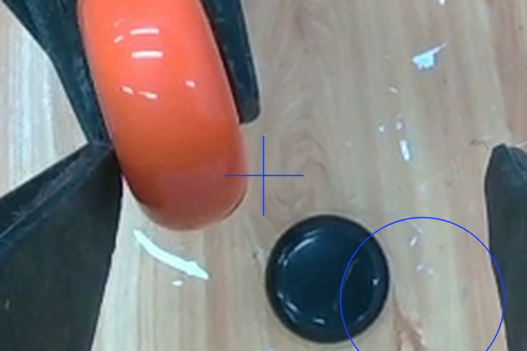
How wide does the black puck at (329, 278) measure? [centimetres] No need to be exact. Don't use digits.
five centimetres
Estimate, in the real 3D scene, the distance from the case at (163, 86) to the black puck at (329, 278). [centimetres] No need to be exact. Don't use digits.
twenty-two centimetres
